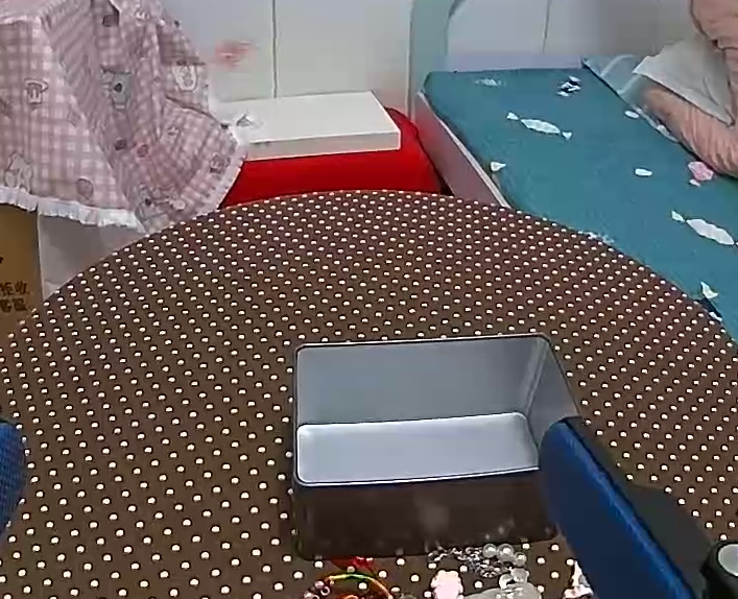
Between the surface at x=638, y=135 and the dotted counter located at x=179, y=324, the more distant from the lens is the surface at x=638, y=135.
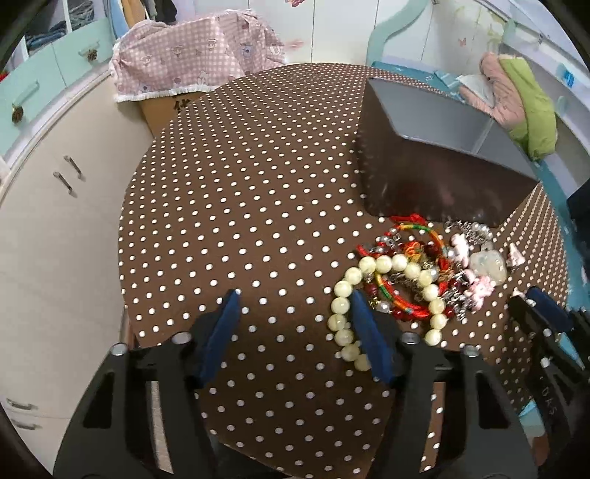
Between the surface at x=186, y=194 and the surface at x=224, y=96, the more distant from the lens is the surface at x=224, y=96.
